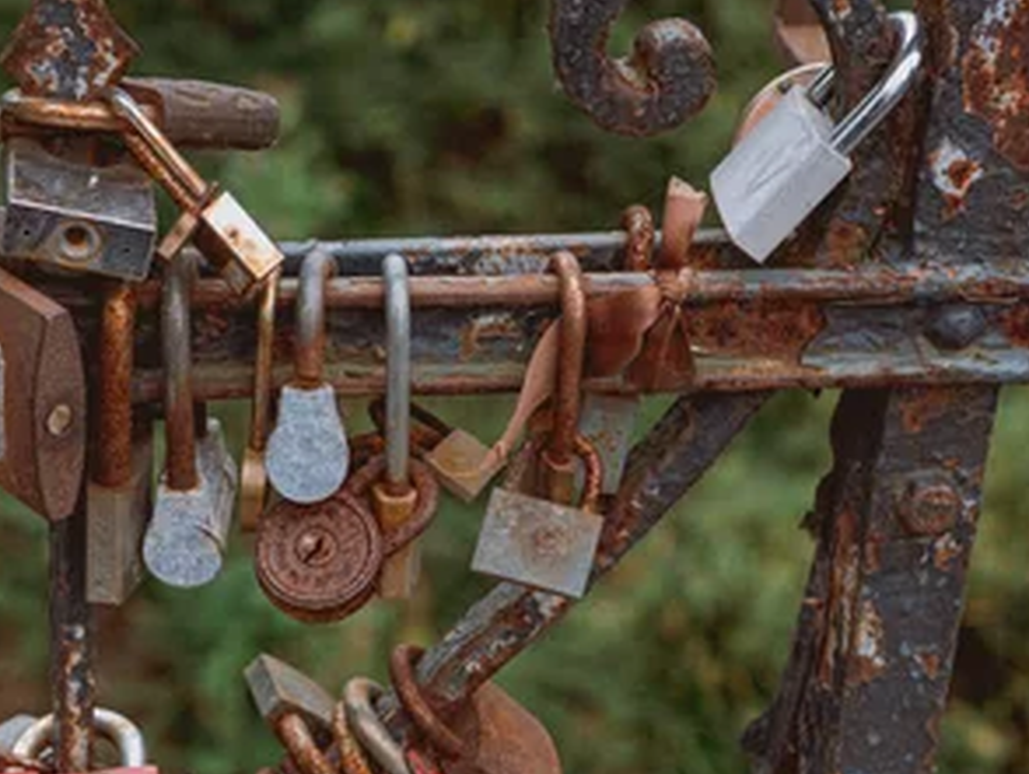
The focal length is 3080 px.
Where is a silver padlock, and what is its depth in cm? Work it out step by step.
Location: (187, 457)
Endpoints: (180, 253), (194, 586)
Span in the image = √((194 - 180)² + (586 - 253)²) = 333 px
Real span ≈ 9.7 cm
Distance from the camera = focal length × real span / span in the image = 3080 × 9.7 / 333 = 89.7 cm
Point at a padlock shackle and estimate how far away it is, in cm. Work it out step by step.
Location: (180, 369)
Endpoints: (180, 250), (180, 492)
Span in the image = 492 - 250 = 242 px
Real span ≈ 6.9 cm
Distance from the camera = focal length × real span / span in the image = 3080 × 6.9 / 242 = 87.8 cm
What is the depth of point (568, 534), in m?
0.914
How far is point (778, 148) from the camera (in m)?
0.889
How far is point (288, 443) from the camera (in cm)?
88.7
